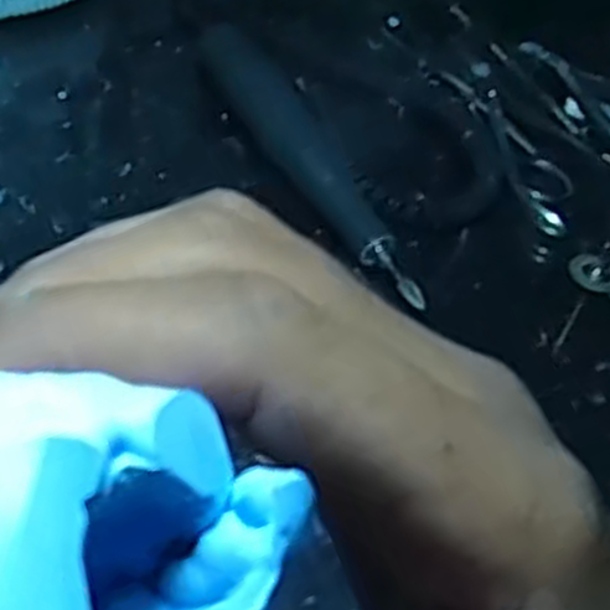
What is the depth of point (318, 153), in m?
0.40
